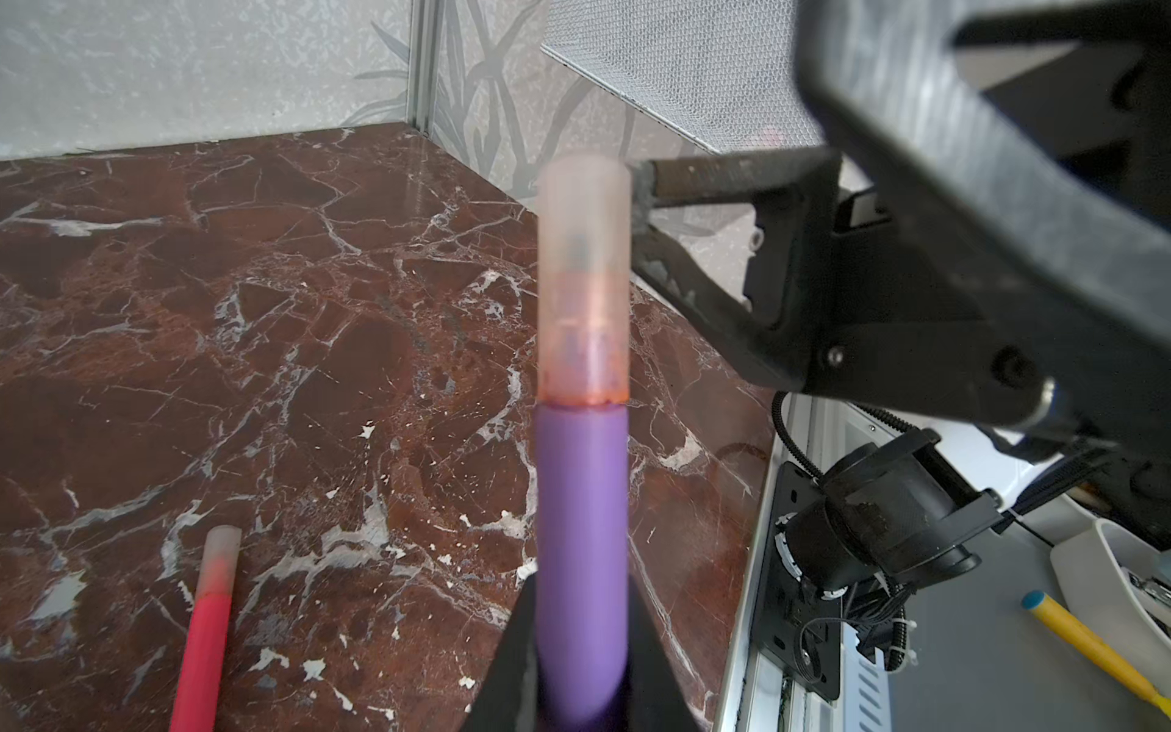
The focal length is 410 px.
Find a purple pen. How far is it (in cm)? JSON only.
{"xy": [571, 222], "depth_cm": 6.0}
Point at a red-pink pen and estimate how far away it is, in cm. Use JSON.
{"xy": [197, 677], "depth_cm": 19.4}
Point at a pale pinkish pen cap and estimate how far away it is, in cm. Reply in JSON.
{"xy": [221, 547], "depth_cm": 22.9}
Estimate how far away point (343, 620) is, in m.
0.237
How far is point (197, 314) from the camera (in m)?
0.325
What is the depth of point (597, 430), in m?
0.061
